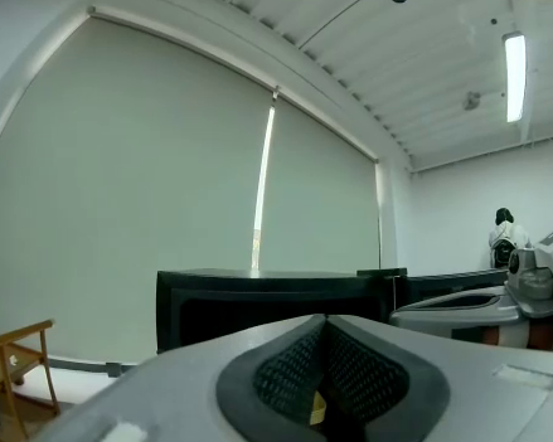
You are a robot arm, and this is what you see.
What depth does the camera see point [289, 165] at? Its depth is about 1530mm.
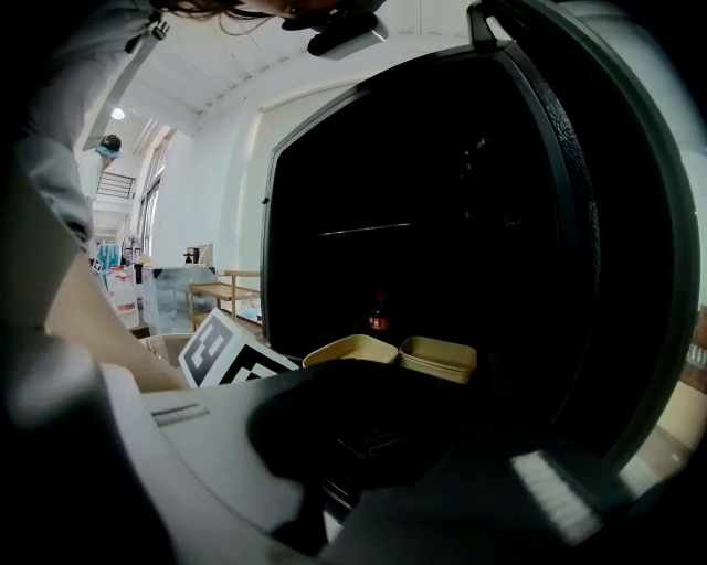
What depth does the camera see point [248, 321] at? Its depth is about 1011mm.
